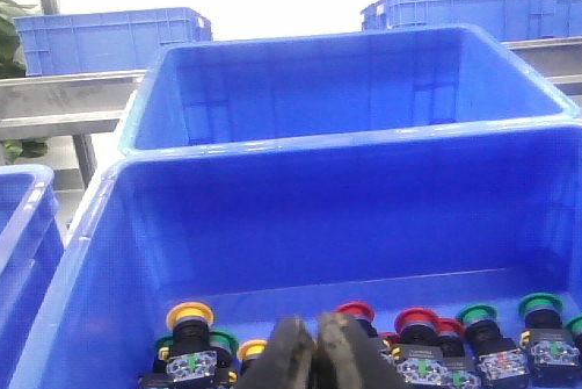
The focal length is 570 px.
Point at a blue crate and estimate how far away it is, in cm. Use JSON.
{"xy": [63, 44], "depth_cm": 142.6}
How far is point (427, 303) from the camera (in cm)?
54.7
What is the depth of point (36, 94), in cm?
109.4
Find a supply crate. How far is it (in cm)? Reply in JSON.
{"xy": [217, 92], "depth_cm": 78.3}
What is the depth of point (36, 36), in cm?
141.4
